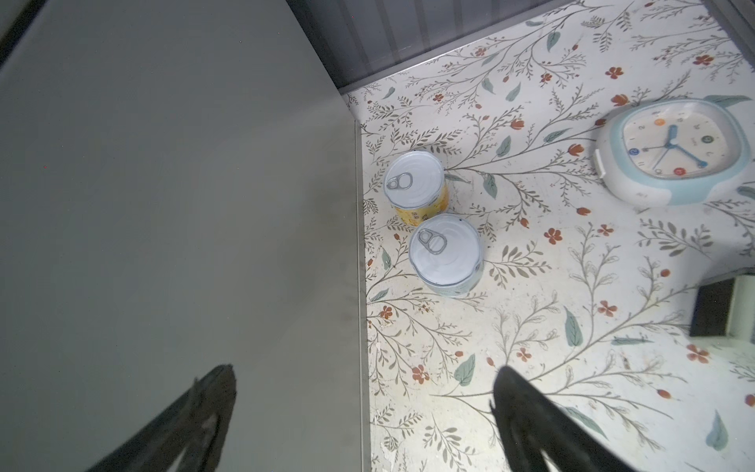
### how much do we shift the wrist sideways to center the fingers on the low pale blue can
Give it in millimetres. Reply in plain English.
My estimate is 88 mm to the right.

### What two moves in the plane perpendicular to the gripper's axis would put the TCP in line with the clock, in millimetres? Reply in plain English.
It needs 300 mm to the right and 36 mm up.

### Moving forward 100 mm along where it's aimed, does the hand stay short of the clock? Yes or no?
yes

### how far forward must the claw go to be level with the low pale blue can
Give it in millimetres. Reply in plain English.
Looks like 174 mm.

